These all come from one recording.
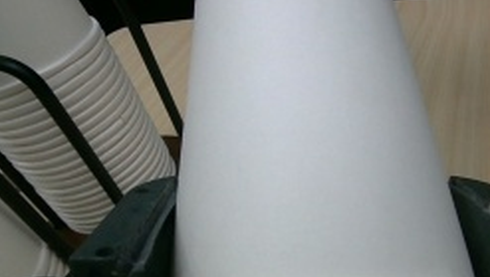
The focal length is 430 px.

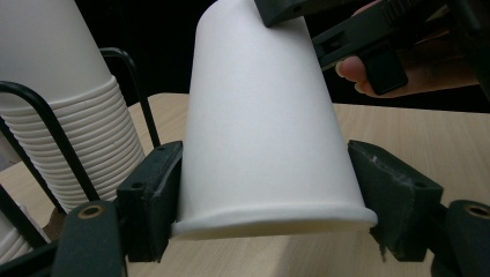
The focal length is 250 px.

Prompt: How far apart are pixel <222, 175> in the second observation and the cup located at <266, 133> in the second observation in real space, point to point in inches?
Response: about 0.6in

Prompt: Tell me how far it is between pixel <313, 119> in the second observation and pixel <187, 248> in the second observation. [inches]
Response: about 6.0in

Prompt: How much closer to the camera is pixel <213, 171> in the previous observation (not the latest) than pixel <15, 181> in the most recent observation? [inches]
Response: 8.4in

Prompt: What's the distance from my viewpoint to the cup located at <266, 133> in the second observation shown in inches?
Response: about 2.6in

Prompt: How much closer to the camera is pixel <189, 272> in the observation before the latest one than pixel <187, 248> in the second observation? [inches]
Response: 4.5in

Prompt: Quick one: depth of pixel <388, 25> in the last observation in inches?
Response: about 5.5in

